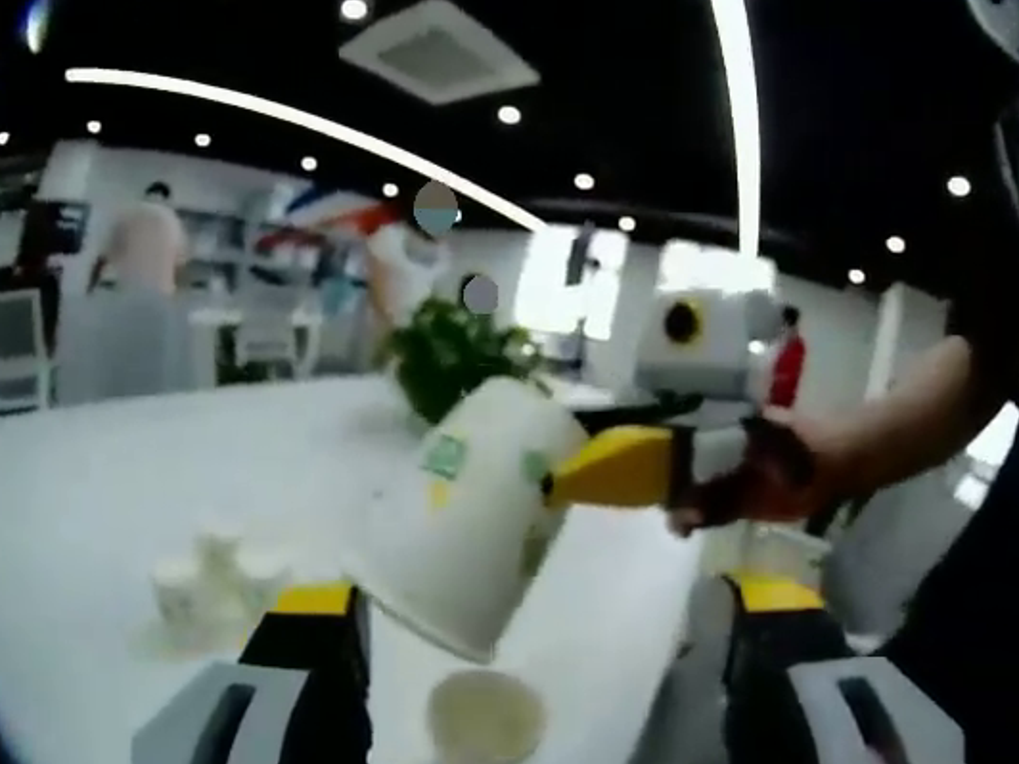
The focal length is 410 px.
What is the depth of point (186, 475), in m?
0.47
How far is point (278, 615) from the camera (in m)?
0.08
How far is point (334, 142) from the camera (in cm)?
414.1
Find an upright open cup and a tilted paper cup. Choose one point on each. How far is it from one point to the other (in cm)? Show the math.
Upright open cup: pixel (485, 720), depth ≈ 19.4 cm
Tilted paper cup: pixel (460, 535), depth ≈ 11.0 cm
Difference in the image plane ≈ 15.6 cm
Depth difference = 19.4 − 11.0 = 8.4 cm
Straight-line distance = √(difference in the image plane² + depth difference²) = √(15.6² + 8.4²) = 17.7 cm
